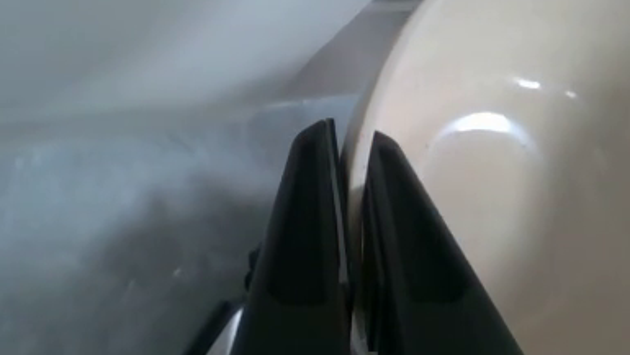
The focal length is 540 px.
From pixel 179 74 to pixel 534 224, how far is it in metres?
0.34

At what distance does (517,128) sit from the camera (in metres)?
0.18

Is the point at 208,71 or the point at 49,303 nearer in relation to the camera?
the point at 208,71

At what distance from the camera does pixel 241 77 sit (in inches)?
19.83

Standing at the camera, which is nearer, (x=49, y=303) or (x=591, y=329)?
(x=591, y=329)

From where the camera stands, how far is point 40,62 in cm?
34.6

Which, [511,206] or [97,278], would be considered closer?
[511,206]

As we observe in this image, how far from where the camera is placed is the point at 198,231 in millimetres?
781

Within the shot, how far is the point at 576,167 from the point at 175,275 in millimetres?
662

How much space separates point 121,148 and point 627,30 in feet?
2.29

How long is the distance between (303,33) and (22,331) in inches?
21.62

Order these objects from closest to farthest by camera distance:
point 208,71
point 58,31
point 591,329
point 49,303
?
point 591,329 → point 58,31 → point 208,71 → point 49,303

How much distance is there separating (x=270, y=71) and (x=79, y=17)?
23.2cm

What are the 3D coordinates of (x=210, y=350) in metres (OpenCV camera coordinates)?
(-0.107, 0.176, 0.545)

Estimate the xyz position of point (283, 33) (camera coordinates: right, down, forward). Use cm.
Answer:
(-2.4, -10.9, 40.4)

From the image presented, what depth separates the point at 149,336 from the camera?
0.74m

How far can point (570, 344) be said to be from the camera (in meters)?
0.17

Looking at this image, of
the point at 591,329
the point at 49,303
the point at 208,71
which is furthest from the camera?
the point at 49,303

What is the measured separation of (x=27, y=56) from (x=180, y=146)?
1.502 feet

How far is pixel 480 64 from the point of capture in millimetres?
165

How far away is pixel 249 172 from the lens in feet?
2.70

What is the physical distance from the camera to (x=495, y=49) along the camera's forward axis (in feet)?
0.53

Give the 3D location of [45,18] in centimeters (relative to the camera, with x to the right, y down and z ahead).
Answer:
(-14.6, -8.6, 28.3)
